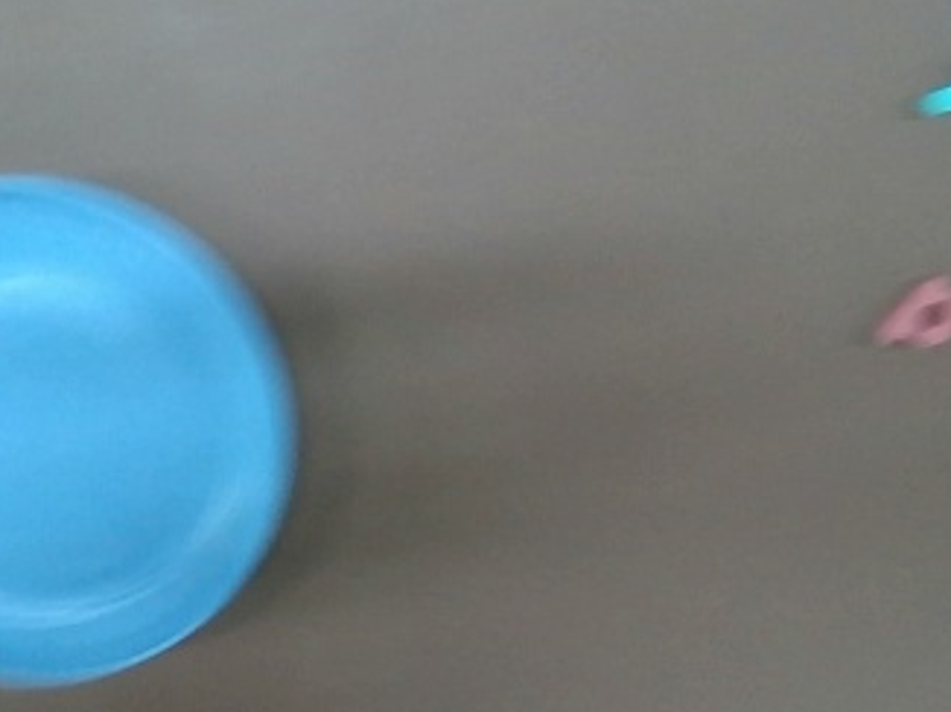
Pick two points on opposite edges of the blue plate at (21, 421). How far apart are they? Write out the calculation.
Actual span ≈ 19.7 cm
Edges: (17, 179), (17, 684)
Span in the image = 684 − 179 = 505 px
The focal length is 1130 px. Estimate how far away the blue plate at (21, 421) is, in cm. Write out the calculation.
Depth = focal length × actual span ÷ span in the image = 1130 × 19.7 ÷ 505 = 44.1 cm
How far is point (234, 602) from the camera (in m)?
0.48
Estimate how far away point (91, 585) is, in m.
0.46
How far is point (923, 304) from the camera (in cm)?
45.9
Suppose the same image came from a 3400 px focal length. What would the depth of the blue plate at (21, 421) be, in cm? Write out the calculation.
Depth = focal length × actual span ÷ span in the image = 3400 × 19.7 ÷ 505 = 132.6 cm
